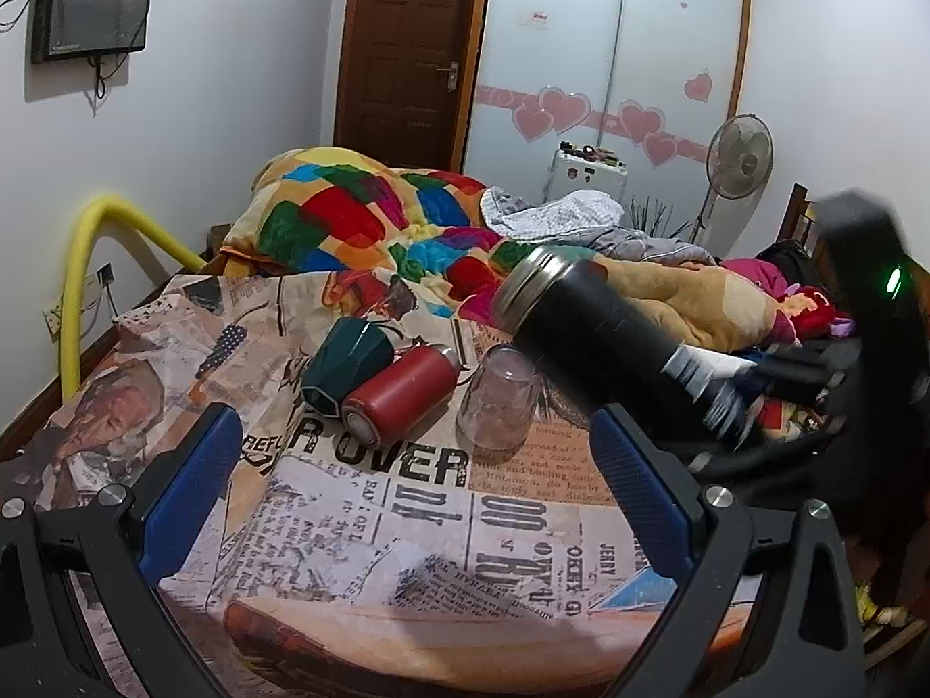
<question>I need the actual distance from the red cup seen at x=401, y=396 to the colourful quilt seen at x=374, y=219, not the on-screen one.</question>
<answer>approx 22.3 inches</answer>
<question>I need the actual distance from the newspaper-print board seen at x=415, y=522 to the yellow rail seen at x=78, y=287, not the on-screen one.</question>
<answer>approx 45.3 inches</answer>
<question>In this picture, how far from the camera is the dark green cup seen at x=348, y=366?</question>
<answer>It's 15.0 inches away.</answer>
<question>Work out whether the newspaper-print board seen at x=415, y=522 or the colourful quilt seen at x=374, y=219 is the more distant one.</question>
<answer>The colourful quilt, it's more distant.</answer>
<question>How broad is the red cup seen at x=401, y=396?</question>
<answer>Around 2.3 inches, I'd say.</answer>
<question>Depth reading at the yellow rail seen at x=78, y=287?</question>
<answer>The depth is 35.5 inches.</answer>
